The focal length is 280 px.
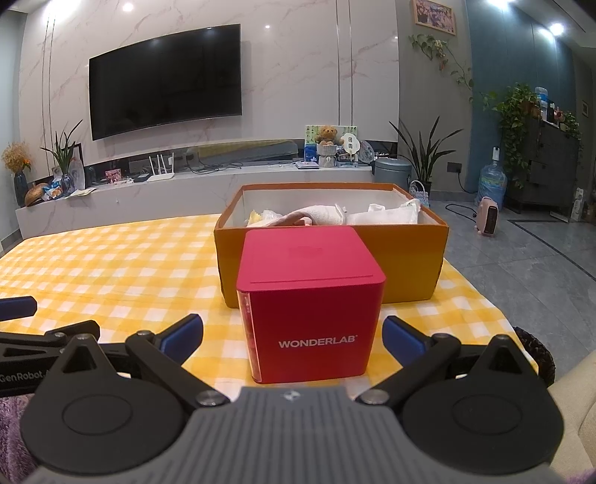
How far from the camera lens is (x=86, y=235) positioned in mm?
615

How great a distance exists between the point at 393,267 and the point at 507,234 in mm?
1849

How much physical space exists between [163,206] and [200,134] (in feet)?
1.90

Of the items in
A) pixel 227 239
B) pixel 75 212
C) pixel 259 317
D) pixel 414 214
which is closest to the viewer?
pixel 259 317

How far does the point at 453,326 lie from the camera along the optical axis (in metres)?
0.31

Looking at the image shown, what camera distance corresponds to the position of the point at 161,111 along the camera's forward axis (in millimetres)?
1611

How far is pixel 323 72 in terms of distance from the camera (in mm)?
1686

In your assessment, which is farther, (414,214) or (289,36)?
(289,36)

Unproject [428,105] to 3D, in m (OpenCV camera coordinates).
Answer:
(1.058, -1.160, 1.822)

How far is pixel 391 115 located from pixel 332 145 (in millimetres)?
566

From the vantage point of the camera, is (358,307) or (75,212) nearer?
(358,307)

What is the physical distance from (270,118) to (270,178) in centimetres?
47.2

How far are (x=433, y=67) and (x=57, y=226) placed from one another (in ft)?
11.01

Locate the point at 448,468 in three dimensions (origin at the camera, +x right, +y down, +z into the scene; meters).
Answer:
(0.029, 0.042, 0.035)

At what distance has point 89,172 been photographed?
182.1cm

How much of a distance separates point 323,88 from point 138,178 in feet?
4.85

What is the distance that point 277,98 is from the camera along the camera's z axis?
1.75m

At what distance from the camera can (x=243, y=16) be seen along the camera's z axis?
142.2cm

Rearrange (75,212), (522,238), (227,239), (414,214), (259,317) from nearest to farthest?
(259,317) → (227,239) → (414,214) → (522,238) → (75,212)

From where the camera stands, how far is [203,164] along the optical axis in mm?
1930

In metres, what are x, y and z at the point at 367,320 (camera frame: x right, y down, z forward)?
(0.060, 0.058, 0.228)

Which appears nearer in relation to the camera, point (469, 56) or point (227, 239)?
point (227, 239)

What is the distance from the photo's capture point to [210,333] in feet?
1.05
